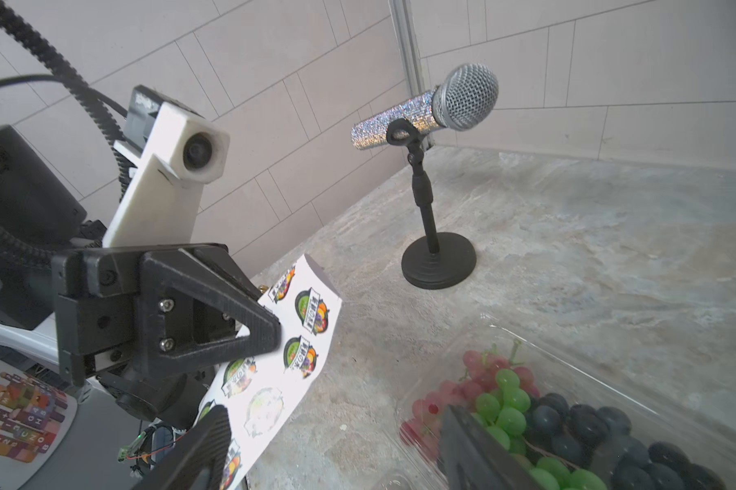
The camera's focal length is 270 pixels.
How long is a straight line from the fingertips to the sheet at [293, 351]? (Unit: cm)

It measures 4.8cm.

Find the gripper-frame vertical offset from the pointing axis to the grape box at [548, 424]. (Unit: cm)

It's 10.8cm down.

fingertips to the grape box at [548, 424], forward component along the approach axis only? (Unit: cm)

Close to 7.3cm.

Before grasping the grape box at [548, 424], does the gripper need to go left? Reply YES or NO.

NO

